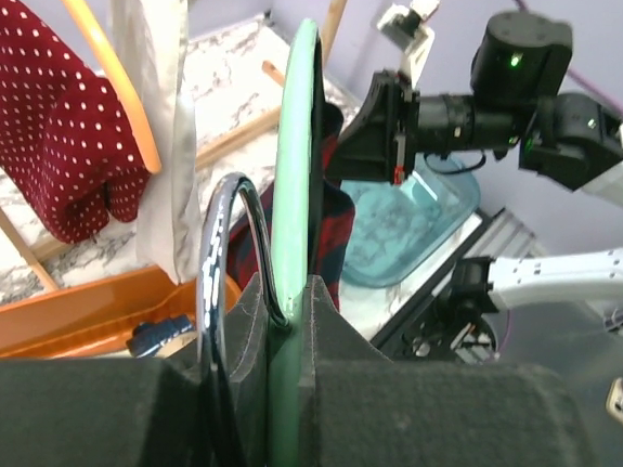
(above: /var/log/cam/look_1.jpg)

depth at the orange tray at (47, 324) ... 485 millimetres.
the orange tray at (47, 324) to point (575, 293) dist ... 653 millimetres.
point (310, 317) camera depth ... 101 millimetres.
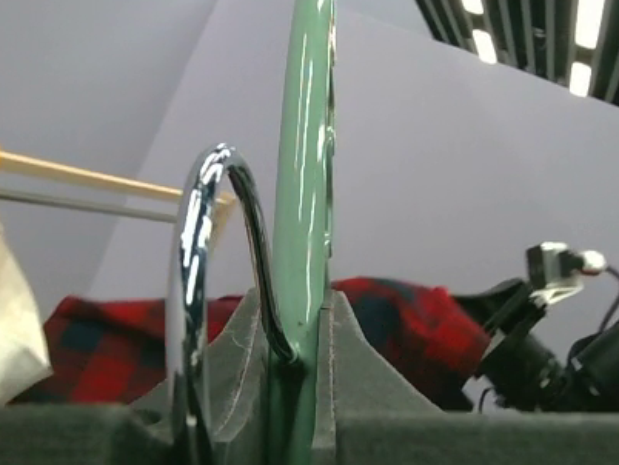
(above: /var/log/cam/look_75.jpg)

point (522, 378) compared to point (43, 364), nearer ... Point (43, 364).
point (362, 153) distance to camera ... 924 millimetres.
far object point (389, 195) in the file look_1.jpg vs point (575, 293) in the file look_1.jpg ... Point (389, 195) in the file look_1.jpg.
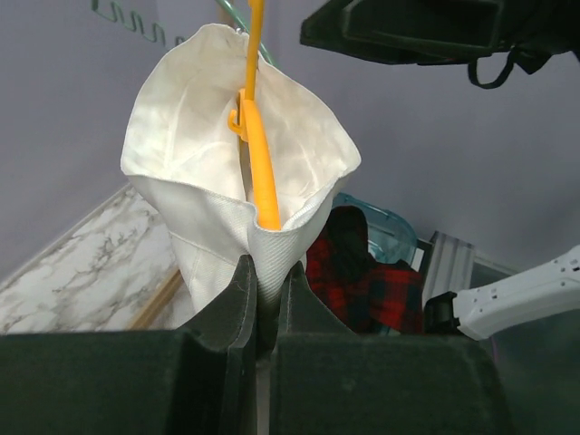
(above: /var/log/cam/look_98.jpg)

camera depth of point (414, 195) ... 801 millimetres.
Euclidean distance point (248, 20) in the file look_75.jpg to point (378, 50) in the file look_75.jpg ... 245 millimetres.
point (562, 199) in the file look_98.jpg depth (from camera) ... 659 millimetres.
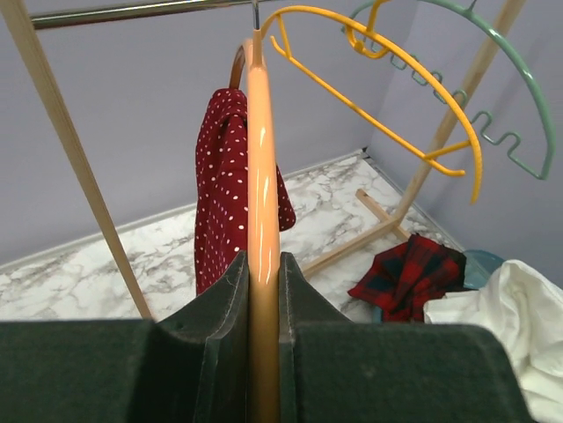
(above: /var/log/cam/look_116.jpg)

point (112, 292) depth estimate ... 685 millimetres.
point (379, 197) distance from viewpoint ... 946 millimetres.
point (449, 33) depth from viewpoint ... 751 millimetres.
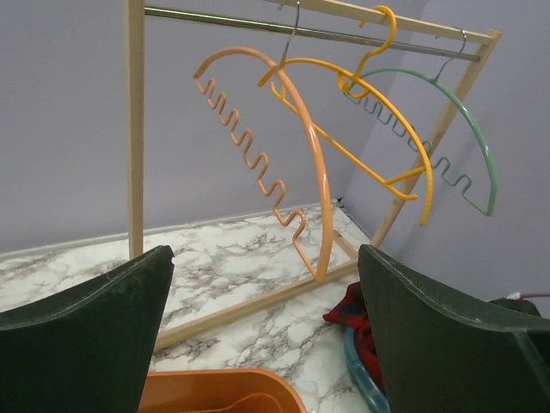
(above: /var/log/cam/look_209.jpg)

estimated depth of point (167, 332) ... 621 millimetres.
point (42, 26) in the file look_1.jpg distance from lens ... 277 millimetres.
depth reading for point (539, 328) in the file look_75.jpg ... 806 millimetres.
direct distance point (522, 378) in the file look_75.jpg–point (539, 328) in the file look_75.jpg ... 343 millimetres.
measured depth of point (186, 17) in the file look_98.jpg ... 765 millimetres.
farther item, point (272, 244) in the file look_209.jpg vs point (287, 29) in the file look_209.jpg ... Point (272, 244) in the file look_209.jpg.
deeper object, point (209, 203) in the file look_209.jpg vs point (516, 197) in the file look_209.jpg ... Point (209, 203) in the file look_209.jpg.
